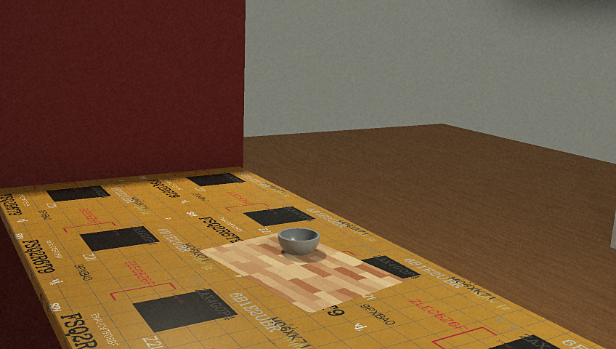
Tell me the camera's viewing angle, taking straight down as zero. 76 deg
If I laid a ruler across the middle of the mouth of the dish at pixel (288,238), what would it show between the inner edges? 67 millimeters
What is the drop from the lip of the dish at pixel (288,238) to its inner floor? 28 millimeters
